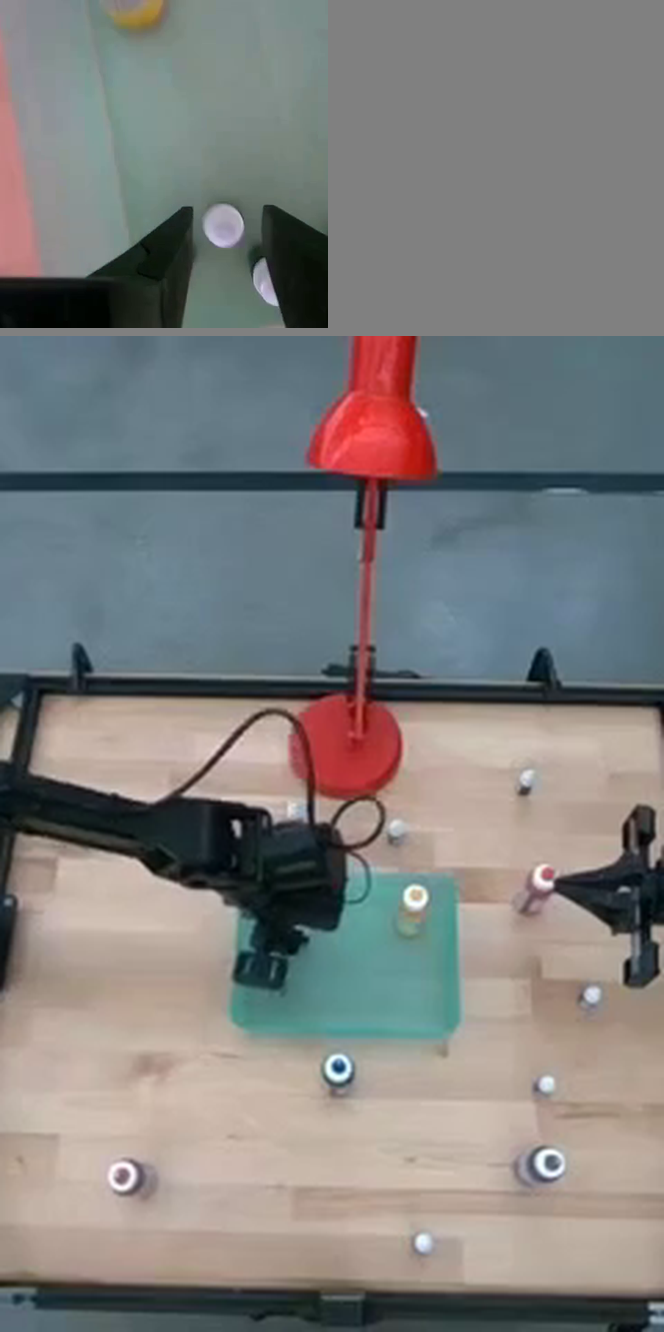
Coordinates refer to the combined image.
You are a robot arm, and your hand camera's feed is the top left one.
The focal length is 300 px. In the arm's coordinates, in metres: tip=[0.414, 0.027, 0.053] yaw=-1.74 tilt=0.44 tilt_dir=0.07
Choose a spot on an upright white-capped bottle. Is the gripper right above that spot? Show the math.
Upright white-capped bottle: pixel (224, 224)
Spot straight below the gripper: (233, 212)
Offset right in the image ~ -0.004 m
Offset up in the image ~ -0.005 m
Image right, in the arm's axes = (cos(yaw), sin(yaw)) = (cos(-1.74), sin(-1.74)) = (-0.168, -0.986)
Image up, in the arm's axes = (-sin(yaw), cos(yaw)) = (0.986, -0.168)
Move = offset right * image right + offset up * image up = -0.004 * (-0.168, -0.986) + (-0.005) * (0.986, -0.168) = (-0.004, 0.005) m
New position = tip + move = (0.414, 0.027) + (-0.004, 0.005) = (0.410, 0.032) m
Length of the move = sqrt((-0.004)**2 + 0.005**2) = 0.006 m
Lined up (within 0.02 m)? 0.006 < 0.02, so yes
